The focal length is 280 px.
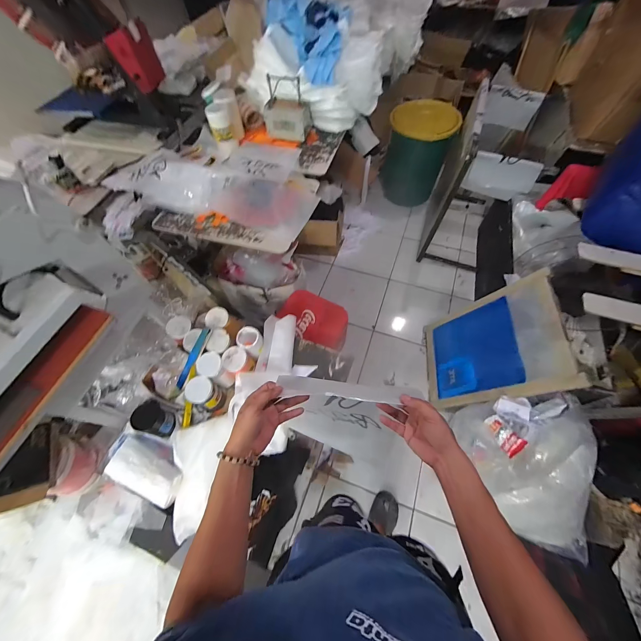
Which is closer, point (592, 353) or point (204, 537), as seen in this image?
point (204, 537)

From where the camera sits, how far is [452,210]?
2073 mm

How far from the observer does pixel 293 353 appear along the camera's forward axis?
1193 mm

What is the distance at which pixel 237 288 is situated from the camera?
1.386m

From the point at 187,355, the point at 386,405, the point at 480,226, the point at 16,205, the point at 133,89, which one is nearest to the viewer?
the point at 386,405

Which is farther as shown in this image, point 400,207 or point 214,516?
point 400,207

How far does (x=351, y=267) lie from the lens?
1.876 m

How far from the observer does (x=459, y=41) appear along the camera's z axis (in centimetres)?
199.3

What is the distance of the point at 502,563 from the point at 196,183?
4.104ft

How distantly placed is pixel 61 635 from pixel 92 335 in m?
1.369

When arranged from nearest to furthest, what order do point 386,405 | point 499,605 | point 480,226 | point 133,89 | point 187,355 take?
point 499,605 → point 386,405 → point 187,355 → point 133,89 → point 480,226

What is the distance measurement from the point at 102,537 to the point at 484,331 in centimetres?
192.3

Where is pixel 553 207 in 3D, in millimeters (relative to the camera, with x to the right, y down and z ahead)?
(1231, -599, 1474)

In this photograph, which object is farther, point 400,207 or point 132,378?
point 400,207

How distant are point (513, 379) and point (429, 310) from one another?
0.633 metres

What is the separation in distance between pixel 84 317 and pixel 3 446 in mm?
349

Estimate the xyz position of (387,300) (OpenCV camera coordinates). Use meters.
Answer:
(0.411, -0.124, 1.717)

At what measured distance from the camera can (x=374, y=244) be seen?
1.946 m

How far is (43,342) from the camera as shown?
27.99 inches

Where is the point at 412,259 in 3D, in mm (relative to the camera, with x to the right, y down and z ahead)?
(615, -410, 1868)

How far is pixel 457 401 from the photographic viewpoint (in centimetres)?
126.7

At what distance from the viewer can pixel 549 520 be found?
1.036 meters

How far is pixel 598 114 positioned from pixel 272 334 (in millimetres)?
1579
